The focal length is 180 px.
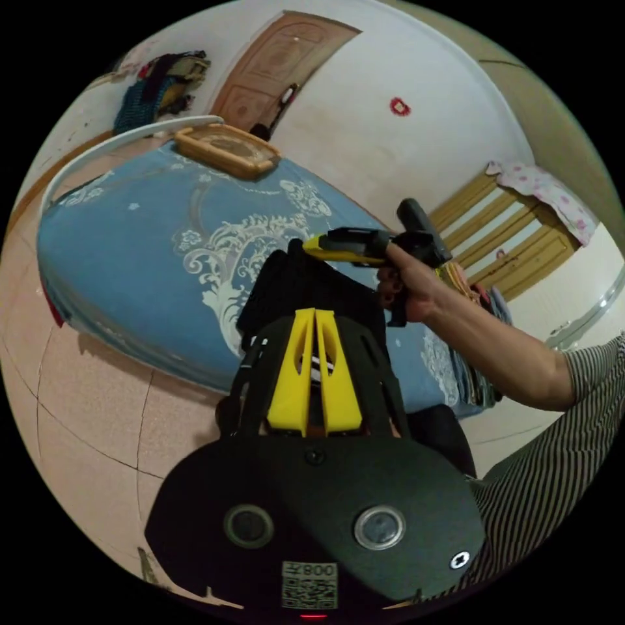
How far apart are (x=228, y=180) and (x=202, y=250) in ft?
1.28

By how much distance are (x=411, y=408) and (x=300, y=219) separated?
83.8cm

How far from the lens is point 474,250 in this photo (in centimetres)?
188.2

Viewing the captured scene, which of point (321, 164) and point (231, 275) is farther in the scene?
point (321, 164)

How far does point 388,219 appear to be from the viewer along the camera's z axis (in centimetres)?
301.8

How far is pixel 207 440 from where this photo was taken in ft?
2.23

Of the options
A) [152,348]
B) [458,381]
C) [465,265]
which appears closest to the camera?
[152,348]

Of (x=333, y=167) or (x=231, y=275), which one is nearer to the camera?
(x=231, y=275)

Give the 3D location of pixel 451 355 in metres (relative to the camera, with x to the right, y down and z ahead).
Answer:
(0.863, 0.225, 0.961)

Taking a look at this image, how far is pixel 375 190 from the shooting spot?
2.55 metres

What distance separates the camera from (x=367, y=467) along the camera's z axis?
44 mm

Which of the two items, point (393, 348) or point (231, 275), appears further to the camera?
point (393, 348)

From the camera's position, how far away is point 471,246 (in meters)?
1.94

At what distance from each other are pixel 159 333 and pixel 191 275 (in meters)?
0.13

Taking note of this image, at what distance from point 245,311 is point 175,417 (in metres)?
0.76

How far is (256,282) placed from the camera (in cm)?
39.1

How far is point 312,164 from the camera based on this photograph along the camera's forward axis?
2.24 meters

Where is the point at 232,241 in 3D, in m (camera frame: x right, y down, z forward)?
(-0.213, -0.203, 0.417)

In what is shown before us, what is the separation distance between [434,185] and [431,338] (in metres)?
3.06

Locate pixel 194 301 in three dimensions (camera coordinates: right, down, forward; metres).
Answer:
(-0.230, -0.035, 0.303)

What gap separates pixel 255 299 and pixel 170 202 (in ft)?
1.28

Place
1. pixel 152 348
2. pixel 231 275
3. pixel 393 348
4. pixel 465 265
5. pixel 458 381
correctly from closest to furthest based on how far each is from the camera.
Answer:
1. pixel 152 348
2. pixel 231 275
3. pixel 393 348
4. pixel 458 381
5. pixel 465 265

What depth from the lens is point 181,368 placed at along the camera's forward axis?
302 mm
